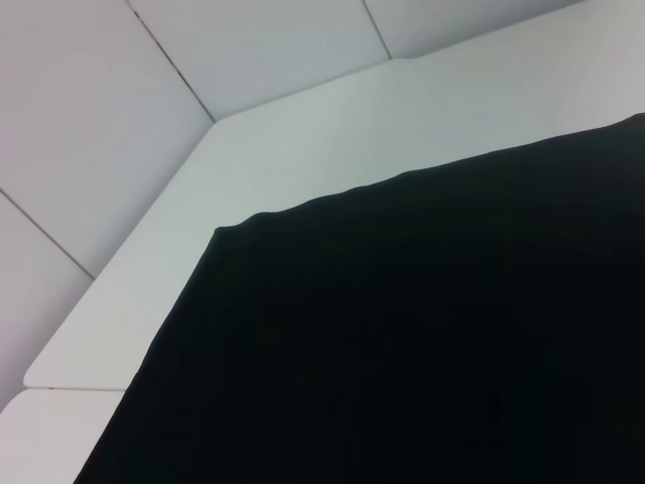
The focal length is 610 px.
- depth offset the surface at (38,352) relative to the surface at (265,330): 27 centimetres
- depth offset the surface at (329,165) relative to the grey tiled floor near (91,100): -17 centimetres
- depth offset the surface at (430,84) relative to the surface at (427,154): 12 centimetres
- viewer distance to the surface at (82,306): 88 centimetres
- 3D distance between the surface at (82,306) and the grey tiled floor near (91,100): 32 centimetres
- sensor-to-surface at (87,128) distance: 95 centimetres
